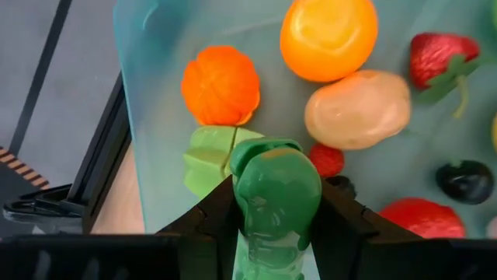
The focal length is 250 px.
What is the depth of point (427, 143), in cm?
15.4
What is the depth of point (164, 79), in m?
0.193
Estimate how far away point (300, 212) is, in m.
0.077
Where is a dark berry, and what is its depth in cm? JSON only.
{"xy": [465, 180], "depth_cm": 13.5}
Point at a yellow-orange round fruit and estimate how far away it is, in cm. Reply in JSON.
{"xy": [328, 35], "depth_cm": 12.6}
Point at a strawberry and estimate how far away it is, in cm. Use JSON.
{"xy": [439, 57], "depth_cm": 13.1}
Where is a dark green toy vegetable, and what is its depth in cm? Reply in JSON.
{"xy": [276, 183], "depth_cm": 7.4}
